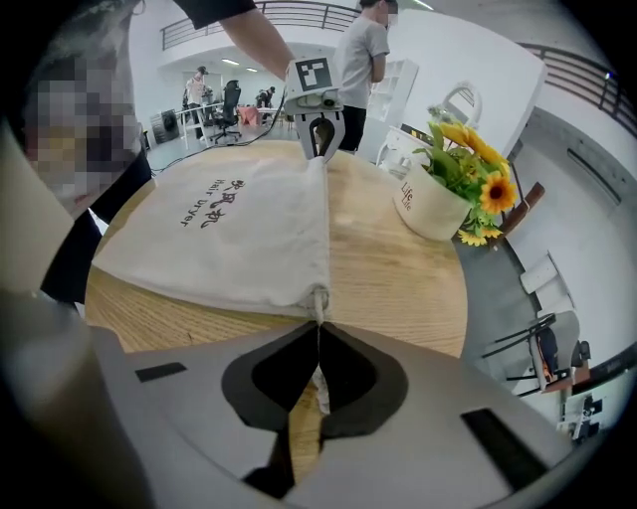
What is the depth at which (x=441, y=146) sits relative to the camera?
0.16 meters

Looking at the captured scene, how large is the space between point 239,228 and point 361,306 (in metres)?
0.14

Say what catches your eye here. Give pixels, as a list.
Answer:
- drawstrings (319, 297)

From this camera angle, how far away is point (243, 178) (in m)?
0.21

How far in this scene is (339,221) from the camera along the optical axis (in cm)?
19.1

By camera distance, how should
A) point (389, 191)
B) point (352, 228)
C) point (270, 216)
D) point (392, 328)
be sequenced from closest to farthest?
1. point (392, 328)
2. point (270, 216)
3. point (352, 228)
4. point (389, 191)

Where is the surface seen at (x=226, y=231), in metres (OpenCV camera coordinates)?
(-0.098, -0.019, 0.142)

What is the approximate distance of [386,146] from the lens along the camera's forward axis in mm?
1649

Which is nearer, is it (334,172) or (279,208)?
(279,208)

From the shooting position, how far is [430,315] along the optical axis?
12.7 cm

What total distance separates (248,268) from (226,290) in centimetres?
2.5

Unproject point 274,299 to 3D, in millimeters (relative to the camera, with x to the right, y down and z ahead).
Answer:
(-34, 37, 105)

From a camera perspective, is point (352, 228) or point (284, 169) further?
point (284, 169)

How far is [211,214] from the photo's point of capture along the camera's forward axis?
15.6cm

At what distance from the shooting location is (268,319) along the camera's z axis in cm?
10.4

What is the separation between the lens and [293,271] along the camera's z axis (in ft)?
0.40

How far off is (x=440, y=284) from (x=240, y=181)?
31.2cm

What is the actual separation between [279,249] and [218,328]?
3.25 inches
